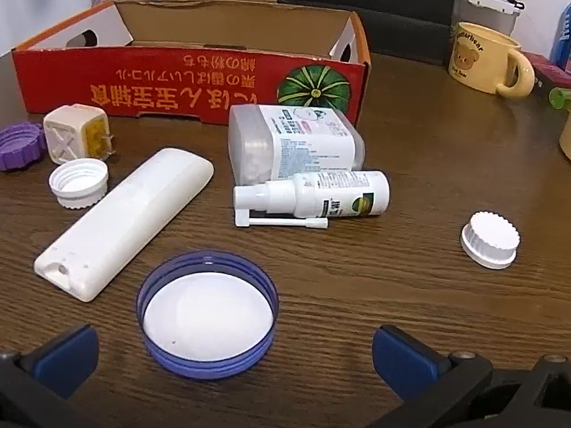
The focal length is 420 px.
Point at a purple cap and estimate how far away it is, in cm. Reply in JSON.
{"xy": [20, 144], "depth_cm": 30.6}
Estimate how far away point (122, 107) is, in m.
0.36
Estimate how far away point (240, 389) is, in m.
0.18
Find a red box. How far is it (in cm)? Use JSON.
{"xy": [196, 60], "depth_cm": 32.0}
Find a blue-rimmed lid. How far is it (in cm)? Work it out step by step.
Location: (212, 303)
Opposite edges: (136, 315), (276, 315)
Size in pixels = 276 - 136 = 140 px
Real size ≈ 6.8 cm
Depth = focal length × real size / size in pixels = 420 × 6.8 / 140 = 20.4 cm
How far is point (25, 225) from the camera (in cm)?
25.8
